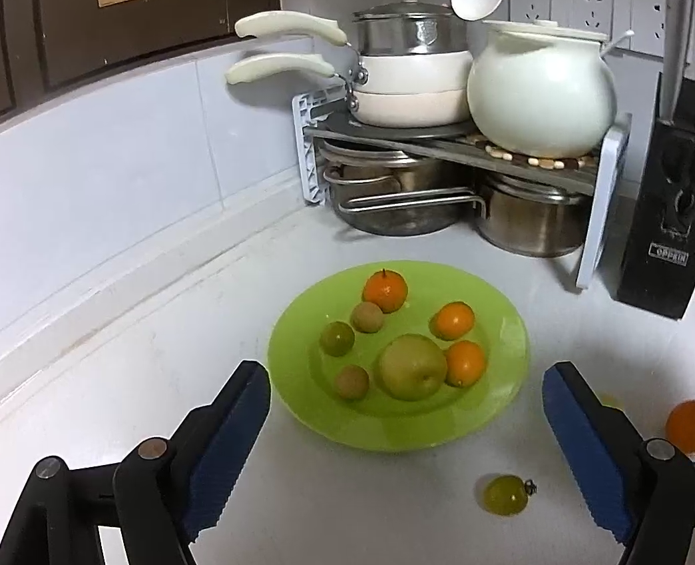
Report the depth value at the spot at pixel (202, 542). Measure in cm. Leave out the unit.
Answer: 23.0
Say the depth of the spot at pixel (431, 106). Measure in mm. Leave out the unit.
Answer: 421
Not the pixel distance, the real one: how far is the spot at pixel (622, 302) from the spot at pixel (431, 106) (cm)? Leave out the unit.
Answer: 30.2
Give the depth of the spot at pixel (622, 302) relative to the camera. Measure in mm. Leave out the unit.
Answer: 360
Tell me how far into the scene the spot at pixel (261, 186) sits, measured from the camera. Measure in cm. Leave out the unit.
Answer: 55.6
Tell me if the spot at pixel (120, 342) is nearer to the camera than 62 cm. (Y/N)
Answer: Y
